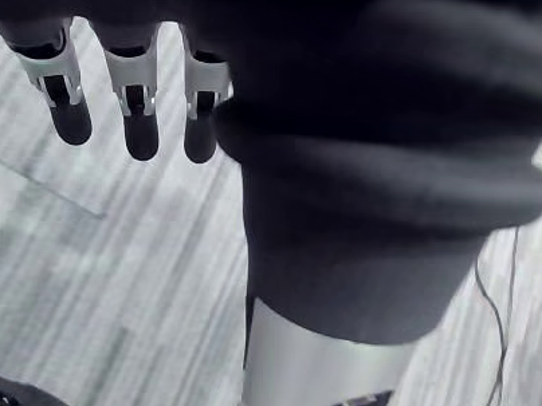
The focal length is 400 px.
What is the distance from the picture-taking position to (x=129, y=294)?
599mm

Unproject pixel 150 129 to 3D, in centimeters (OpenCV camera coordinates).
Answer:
(-5.8, -3.5, 18.8)

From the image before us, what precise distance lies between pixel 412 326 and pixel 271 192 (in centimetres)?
3.2

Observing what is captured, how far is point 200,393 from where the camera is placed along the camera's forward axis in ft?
2.19

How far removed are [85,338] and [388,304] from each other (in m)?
0.59

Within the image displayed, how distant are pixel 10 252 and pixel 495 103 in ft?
1.92

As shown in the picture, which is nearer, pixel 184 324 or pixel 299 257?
pixel 299 257

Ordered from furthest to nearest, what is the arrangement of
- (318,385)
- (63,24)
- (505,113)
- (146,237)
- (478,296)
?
(478,296), (146,237), (318,385), (63,24), (505,113)

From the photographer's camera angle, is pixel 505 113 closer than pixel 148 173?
Yes

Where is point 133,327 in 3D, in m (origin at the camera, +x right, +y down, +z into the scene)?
(-0.213, 0.193, 0.600)

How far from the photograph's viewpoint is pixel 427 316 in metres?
0.07

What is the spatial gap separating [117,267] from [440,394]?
959 mm

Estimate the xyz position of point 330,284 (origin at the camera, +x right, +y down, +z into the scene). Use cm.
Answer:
(0.9, 1.3, 6.5)

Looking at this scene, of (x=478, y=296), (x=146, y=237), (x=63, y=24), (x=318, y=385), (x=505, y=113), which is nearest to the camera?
(x=505, y=113)

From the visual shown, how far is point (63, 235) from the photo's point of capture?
21.32 inches

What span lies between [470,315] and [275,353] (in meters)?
1.30

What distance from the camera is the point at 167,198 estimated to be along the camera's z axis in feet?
2.13

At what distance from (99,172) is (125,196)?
0.05 metres

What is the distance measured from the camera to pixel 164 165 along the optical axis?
0.65 m

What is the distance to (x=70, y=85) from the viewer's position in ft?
0.47

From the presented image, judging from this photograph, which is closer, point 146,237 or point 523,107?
point 523,107

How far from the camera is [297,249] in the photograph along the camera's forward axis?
0.06 m

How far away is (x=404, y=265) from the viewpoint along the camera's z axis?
6.1 cm
